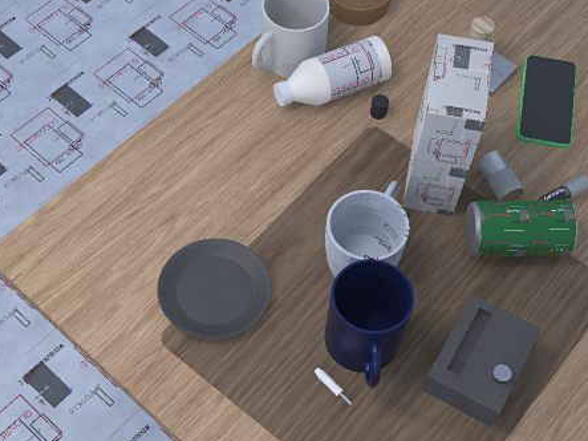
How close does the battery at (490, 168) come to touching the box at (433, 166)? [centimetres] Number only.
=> 2.2
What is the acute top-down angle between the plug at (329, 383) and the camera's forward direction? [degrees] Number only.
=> 46
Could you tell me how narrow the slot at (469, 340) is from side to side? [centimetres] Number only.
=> 1.6
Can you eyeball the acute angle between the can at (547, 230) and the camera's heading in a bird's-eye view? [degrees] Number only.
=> 84
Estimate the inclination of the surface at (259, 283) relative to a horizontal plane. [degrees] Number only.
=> 20
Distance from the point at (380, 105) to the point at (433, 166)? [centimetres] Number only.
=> 17.0
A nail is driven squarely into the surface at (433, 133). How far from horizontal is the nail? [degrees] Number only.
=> 0
